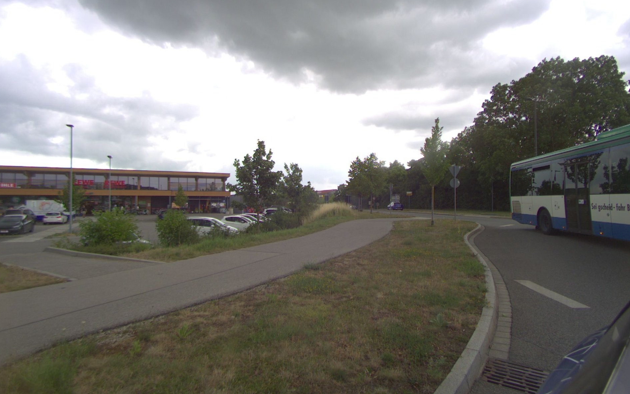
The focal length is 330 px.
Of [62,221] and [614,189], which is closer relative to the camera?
[614,189]

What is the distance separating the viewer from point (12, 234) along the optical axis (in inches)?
966

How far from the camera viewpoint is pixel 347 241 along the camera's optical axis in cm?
1056

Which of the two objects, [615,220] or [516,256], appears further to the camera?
[615,220]

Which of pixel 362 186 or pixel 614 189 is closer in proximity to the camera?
pixel 614 189

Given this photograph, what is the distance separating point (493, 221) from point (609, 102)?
91.5 feet

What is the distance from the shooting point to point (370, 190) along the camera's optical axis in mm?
33813

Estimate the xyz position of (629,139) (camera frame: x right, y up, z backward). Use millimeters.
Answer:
(7871, 1385, -8359)

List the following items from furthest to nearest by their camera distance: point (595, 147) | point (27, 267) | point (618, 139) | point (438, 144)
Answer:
point (438, 144) > point (595, 147) > point (618, 139) > point (27, 267)

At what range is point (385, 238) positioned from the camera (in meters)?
11.4

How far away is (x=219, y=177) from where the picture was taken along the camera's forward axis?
7114 centimetres

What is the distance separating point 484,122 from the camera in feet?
139

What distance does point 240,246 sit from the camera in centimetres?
973

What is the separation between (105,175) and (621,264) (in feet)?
232

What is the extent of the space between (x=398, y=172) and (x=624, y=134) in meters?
71.7

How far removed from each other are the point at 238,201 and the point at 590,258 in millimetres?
16395

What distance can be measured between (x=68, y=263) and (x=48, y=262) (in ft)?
2.74

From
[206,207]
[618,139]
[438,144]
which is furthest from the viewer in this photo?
[206,207]

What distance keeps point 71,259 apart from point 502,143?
38.2m

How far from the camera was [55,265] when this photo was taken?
25.6 ft

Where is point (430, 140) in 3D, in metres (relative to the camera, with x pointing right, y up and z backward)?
(5.95, 2.83, -17.13)

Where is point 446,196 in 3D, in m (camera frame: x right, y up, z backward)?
(20.82, 0.04, -52.60)

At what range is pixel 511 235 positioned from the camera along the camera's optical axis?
40.4 feet
